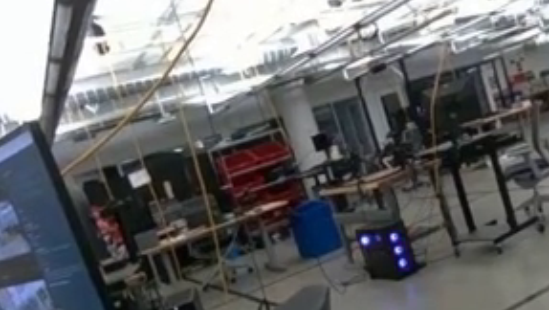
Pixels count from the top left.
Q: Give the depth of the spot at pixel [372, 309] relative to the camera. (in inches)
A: 174.6 in.
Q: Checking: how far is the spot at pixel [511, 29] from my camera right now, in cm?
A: 572.3 cm.
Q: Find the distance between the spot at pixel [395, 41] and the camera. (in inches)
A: 224.1 in.
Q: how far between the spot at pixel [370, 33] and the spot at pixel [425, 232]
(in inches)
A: 73.9 in.
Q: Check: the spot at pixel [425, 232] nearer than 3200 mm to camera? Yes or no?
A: No.
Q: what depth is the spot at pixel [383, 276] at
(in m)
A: 5.107 m.
